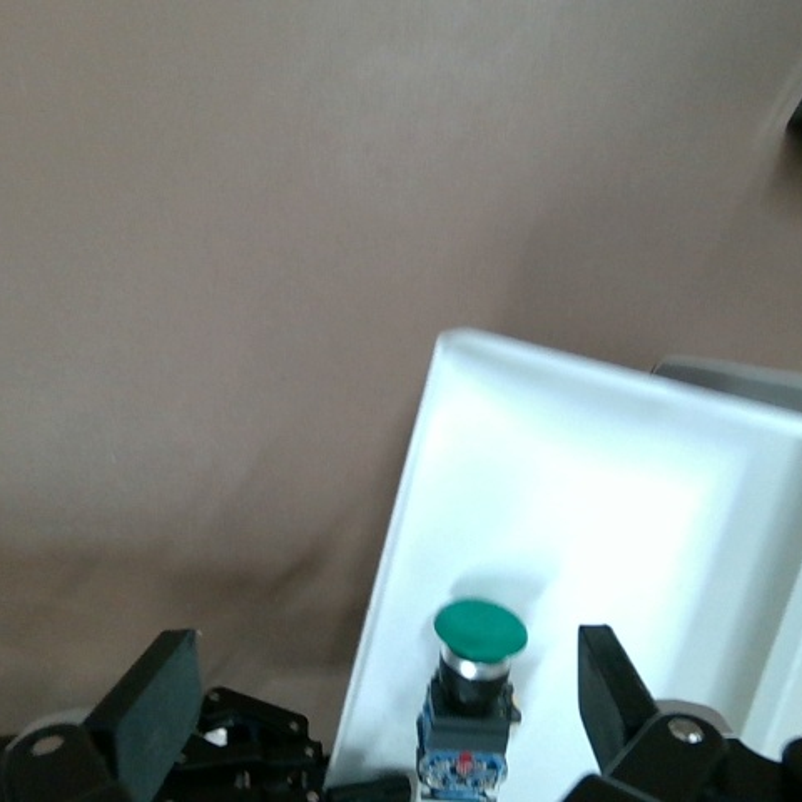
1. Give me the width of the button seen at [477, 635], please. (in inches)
1.4
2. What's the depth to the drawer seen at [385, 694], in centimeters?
26.4
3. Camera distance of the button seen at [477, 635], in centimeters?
24.5
